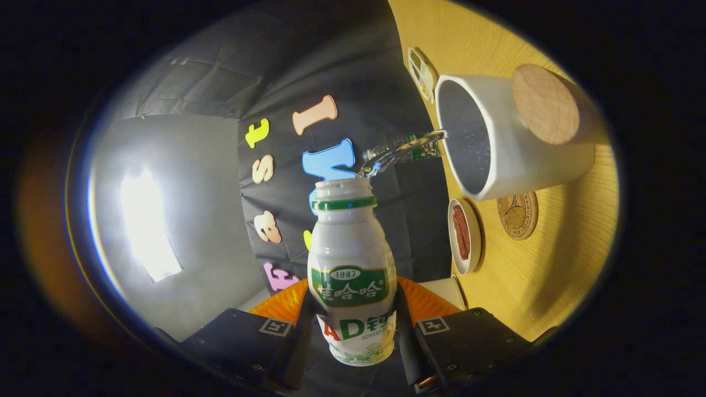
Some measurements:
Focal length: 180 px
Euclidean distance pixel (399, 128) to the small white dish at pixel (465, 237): 0.592 metres
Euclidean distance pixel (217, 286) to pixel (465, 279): 1.770 metres
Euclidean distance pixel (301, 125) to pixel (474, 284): 1.034 metres
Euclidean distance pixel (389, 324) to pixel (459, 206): 0.290 metres
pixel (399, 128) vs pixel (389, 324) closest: pixel (389, 324)
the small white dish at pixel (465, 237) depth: 0.296 metres
